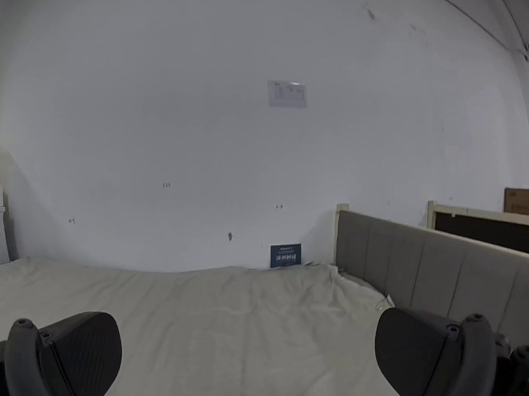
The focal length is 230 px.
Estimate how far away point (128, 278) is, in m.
0.99
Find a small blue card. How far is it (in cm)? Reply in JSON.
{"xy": [282, 254], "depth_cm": 126.1}
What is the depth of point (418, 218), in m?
1.36
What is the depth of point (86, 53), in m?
1.05
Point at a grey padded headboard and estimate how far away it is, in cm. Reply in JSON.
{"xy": [433, 272], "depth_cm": 48.9}
